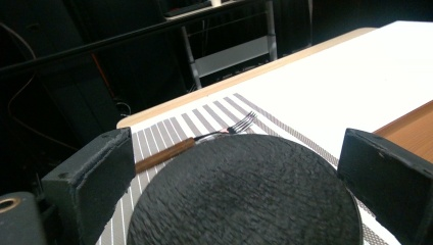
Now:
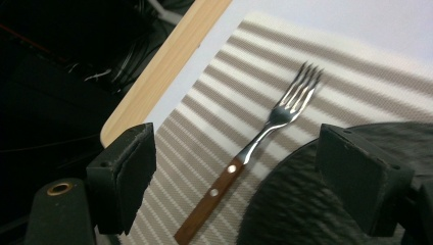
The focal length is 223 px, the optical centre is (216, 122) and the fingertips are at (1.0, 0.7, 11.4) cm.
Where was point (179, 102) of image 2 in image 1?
[179, 114]
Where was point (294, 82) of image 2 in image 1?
[242, 120]
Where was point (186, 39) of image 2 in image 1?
[203, 93]
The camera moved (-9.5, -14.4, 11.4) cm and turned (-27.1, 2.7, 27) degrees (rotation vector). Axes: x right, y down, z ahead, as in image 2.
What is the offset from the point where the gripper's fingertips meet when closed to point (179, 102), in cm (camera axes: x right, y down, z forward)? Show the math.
Match in image 1: (179, 114)
Lens distortion: small
With the camera's turn undone = (179, 114) rotated by (27.1, -2.7, -27) degrees = (137, 26)
Disparity in y = 26 - 102 = -76 px
Pixels from centre = 26 - 122 = -96 px
Depth = (focal length * move down - pixels from centre * move ahead) / disparity = (223 * (-14.4) - (-96) * 11.4) / (-76) = (-3211.2 - (-1094.4)) / (-76) = -2116.8 / (-76) = 27.9 cm
Right of the camera = (x - centre x) * depth / focal length = (179 - 216) * 27.9 / 223 = -4.6 cm
Down from the camera = (y - centre y) * depth / focal length = (102 - 122) * 27.9 / 223 = -2.5 cm
From the fingertips = (right, down, depth) - fingertips = (-4.6, -2.5, 27.9) - (1.0, 0.7, 11.4) = (-5.6, -3.2, 16.5) cm
Between the fingers? no
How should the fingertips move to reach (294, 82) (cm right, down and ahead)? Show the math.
Match in image 1: (242, 120)
Lens distortion: small
With the camera's turn undone = (242, 120) rotated by (27.1, -2.7, -27) degrees = (203, -1)
Disparity in x = 203 - 294 = -91 px
Pixels from centre = 203 - 216 = -13 px
Depth = (focal length * move right - pixels from centre * move ahead) / disparity = (223 * (-9.5) - (-13) * 11.4) / (-91) = (-2118.5 - (-148.2)) / (-91) = -1970.3 / (-91) = 21.7 cm
Right of the camera = (x - centre x) * depth / focal length = (294 - 216) * 21.7 / 223 = 7.6 cm
Down from the camera = (y - centre y) * depth / focal length = (82 - 122) * 21.7 / 223 = -3.9 cm
From the fingertips = (right, down, depth) - fingertips = (7.6, -3.9, 21.7) - (1.0, 0.7, 11.4) = (6.6, -4.6, 10.3) cm
Between the fingers? no
